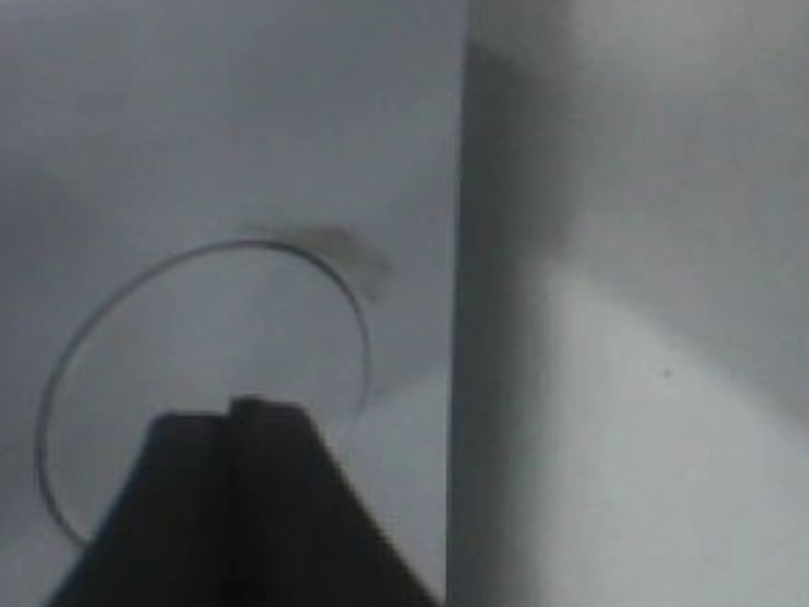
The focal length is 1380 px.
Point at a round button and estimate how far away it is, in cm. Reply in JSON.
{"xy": [217, 325], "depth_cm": 12.9}
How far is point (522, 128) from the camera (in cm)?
15.4
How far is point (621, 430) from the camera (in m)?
0.147
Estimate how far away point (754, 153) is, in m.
0.122
